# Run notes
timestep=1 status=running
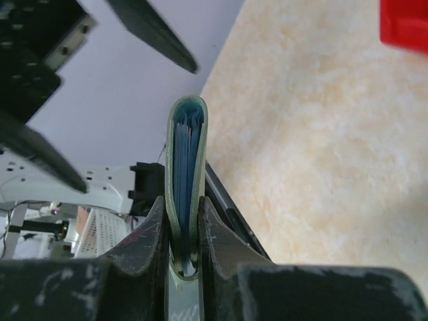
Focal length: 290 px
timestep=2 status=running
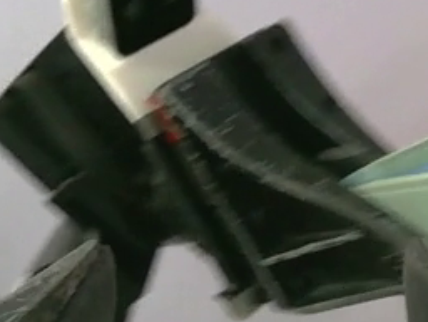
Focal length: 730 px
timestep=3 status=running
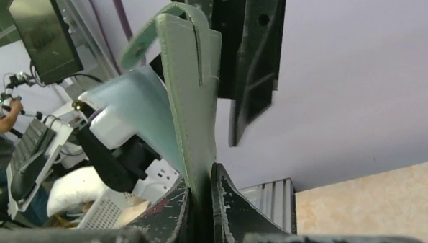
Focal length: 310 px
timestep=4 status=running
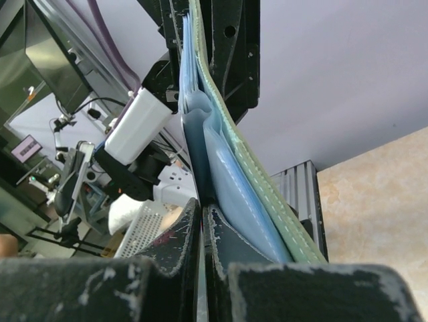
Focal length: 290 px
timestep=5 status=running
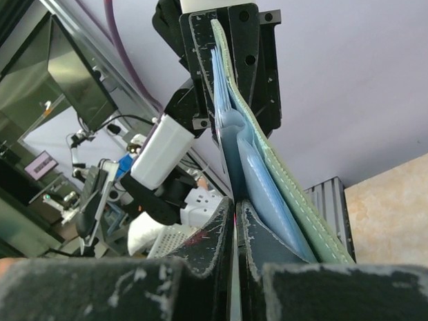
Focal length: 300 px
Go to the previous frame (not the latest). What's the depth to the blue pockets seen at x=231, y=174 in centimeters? around 11.2 centimetres
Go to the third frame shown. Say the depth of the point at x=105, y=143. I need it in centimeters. around 48.0 centimetres
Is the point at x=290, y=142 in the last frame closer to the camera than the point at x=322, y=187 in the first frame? no
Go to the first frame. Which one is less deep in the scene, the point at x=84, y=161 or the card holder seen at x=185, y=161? the card holder seen at x=185, y=161
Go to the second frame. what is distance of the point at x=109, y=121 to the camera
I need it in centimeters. around 34.3 centimetres
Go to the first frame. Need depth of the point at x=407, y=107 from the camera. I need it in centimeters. around 28.4 centimetres
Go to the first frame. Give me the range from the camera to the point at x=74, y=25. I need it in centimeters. around 18.6 centimetres
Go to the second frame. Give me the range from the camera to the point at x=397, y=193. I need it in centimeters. around 22.3 centimetres
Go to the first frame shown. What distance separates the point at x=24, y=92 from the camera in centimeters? around 17.7 centimetres
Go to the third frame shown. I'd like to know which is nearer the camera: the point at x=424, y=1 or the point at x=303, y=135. the point at x=424, y=1
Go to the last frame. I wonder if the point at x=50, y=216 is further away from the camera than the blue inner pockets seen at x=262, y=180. yes
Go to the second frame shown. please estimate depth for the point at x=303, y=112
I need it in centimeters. around 27.1 centimetres
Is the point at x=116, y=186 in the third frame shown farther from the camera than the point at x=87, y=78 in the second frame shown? yes
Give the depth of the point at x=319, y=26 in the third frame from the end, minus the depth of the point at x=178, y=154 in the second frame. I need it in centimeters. 35.1 centimetres
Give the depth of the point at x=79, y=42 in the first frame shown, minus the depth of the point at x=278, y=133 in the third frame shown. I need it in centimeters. -57.7 centimetres
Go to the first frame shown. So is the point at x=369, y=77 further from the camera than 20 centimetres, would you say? yes
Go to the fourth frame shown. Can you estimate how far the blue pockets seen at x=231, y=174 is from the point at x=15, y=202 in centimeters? around 546.9 centimetres
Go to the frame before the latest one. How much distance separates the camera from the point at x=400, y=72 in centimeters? around 61.1 centimetres
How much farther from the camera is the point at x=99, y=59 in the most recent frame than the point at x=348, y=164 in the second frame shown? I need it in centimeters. 49.3 centimetres
